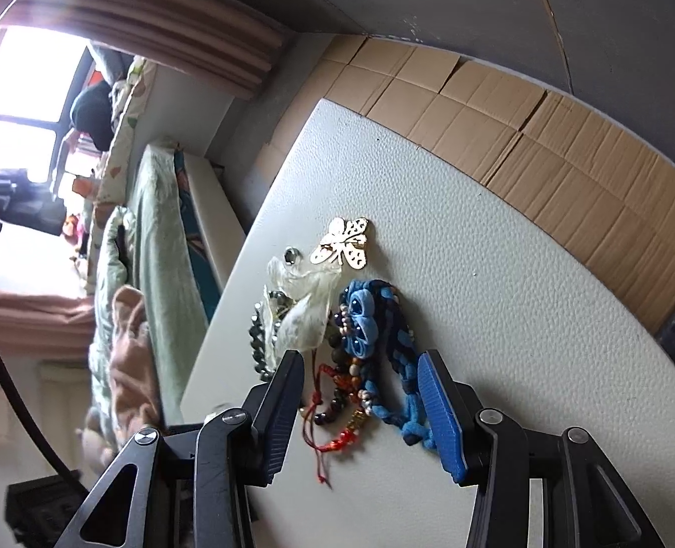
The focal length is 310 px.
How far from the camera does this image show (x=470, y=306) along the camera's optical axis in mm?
118

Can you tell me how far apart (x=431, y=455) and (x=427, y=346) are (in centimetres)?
5.4

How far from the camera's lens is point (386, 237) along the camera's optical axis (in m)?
0.155

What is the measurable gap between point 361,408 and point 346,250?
0.085 meters

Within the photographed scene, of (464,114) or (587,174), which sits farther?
(464,114)

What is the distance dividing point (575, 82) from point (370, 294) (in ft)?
1.962

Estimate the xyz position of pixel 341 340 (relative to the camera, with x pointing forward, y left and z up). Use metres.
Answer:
(0.160, -0.002, -0.035)

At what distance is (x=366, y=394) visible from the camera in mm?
141

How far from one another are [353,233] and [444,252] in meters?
0.054

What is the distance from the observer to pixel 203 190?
3.573 ft

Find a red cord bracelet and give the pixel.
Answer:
(342, 440)

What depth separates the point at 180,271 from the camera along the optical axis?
0.656 meters

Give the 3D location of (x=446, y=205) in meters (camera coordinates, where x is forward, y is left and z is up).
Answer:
(0.130, -0.049, 0.031)

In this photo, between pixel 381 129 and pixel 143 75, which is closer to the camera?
pixel 381 129

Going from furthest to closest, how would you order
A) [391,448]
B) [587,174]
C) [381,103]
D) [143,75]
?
[143,75] → [381,103] → [587,174] → [391,448]

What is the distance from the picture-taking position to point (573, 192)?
411 mm

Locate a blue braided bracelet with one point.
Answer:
[391, 336]

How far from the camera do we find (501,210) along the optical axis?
0.110 m

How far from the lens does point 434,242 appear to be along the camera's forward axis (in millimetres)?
134
